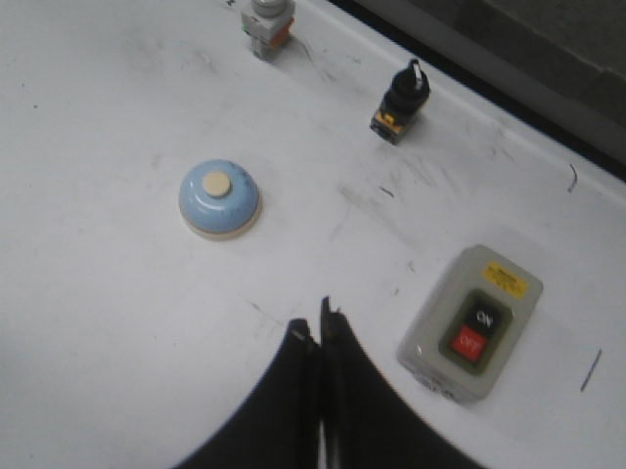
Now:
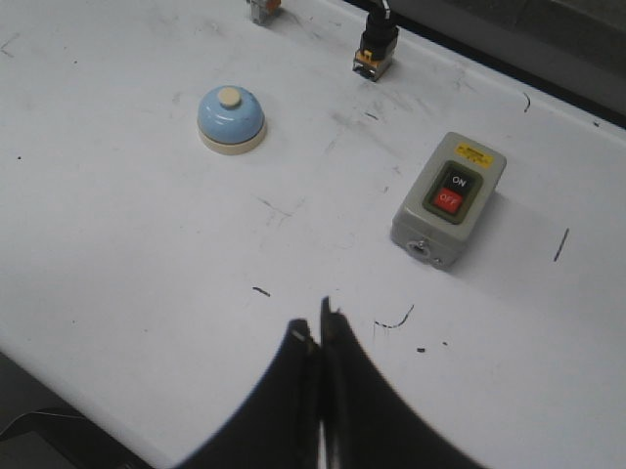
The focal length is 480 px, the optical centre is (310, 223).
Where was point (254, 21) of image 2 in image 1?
[255, 53]
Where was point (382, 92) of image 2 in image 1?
[402, 159]
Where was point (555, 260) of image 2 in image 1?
[581, 390]
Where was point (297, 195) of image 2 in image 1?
[293, 298]
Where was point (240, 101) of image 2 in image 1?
[230, 187]
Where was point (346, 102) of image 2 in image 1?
[358, 170]
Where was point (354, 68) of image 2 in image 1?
[371, 125]
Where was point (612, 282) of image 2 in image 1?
out of view
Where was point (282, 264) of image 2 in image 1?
hidden
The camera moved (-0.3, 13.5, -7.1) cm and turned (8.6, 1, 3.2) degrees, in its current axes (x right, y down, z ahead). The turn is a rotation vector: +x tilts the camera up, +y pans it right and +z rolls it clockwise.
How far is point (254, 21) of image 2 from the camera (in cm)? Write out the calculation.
In image 1: (255, 53)
Lens distortion: small
Without the rotation = (255, 53) rotated by (-8.6, -1, -3.2) degrees = (242, 134)
Disparity in y = 134 − 21 = 113 px
Pixels from centre = 134 − 223 = -89 px
Depth = (focal length × move down − pixels from centre × move ahead) ÷ disparity = (480 × 13.5 − (-89) × (-7.1)) ÷ 113 = (6480 − 631.9) ÷ 113 = 5848.1 ÷ 113 = 51.8 cm
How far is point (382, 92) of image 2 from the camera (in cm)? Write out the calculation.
In image 1: (402, 159)
Lens distortion: small
Without the rotation = (402, 159) rotated by (-8.6, -1, -3.2) degrees = (391, 227)
Disparity in y = 227 − 92 = 135 px
Pixels from centre = 227 − 223 = 4 px
Depth = (focal length × move down − pixels from centre × move ahead) ÷ disparity = (480 × 13.5 − 4 × (-7.1)) ÷ 135 = (6480 − (-28.4)) ÷ 135 = 6508.4 ÷ 135 = 48.2 cm
